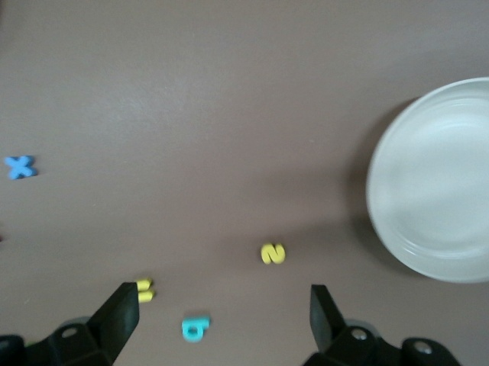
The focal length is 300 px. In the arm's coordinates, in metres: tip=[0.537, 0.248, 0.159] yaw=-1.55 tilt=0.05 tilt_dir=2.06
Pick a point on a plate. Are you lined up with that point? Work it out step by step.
Plate: at (429, 177)
Spot straight below the gripper: (241, 218)
Gap right in the picture ≈ 0.194 m
Gap up in the picture ≈ 0.045 m
Picture right, in the arm's axes = (cos(yaw), sin(yaw)) = (cos(-1.55), sin(-1.55)) = (0.021, -1.000)
Picture up, in the arm's axes = (-sin(yaw), cos(yaw)) = (1.000, 0.021)
Move = gap right × picture right + gap up × picture up = 0.194 × (0.021, -1.000) + 0.045 × (1.000, 0.021) = (0.049, -0.193) m
New position = tip + move = (0.537, 0.248) + (0.049, -0.193) = (0.586, 0.055) m
Length of the move = √(0.049² + (-0.193)²) = 0.199 m
Lined up (within 0.02 m)? 0.199 ≥ 0.02, so no
